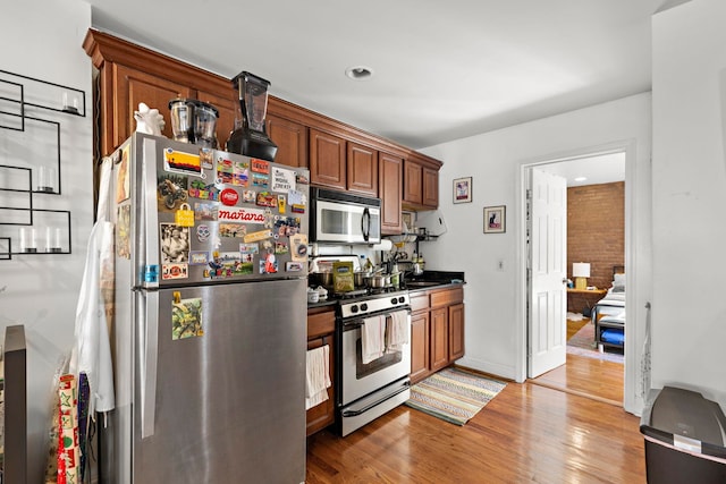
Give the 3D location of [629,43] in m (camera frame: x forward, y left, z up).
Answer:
(2.07, -1.58, 1.18)

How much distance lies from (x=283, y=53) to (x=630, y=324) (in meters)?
3.29

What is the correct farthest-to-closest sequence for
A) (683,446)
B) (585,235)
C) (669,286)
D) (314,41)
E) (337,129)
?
(585,235) → (337,129) → (314,41) → (669,286) → (683,446)

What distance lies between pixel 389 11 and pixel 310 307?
5.70 ft

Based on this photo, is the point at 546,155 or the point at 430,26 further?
the point at 546,155

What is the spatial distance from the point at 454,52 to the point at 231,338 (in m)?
2.07

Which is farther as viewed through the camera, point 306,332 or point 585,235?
point 585,235

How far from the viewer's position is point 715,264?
1600 millimetres

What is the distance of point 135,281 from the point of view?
1.35m

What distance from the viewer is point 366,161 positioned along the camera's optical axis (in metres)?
3.20

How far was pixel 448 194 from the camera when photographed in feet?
13.1

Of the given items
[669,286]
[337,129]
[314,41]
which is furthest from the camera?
[337,129]

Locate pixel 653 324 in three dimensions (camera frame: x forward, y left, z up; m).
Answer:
(1.77, -1.48, -0.42)

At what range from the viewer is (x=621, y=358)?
159 inches

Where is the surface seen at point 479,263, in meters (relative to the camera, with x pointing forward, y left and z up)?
(3.72, -1.25, -0.23)

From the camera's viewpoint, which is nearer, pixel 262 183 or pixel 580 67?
pixel 262 183

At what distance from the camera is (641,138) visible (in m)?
2.76

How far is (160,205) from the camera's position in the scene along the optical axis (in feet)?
4.49

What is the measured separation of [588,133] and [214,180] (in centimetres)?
310

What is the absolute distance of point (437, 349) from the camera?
343 centimetres

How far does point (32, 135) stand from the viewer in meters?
1.63

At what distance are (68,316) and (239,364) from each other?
0.90 meters

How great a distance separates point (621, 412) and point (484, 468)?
4.99 ft
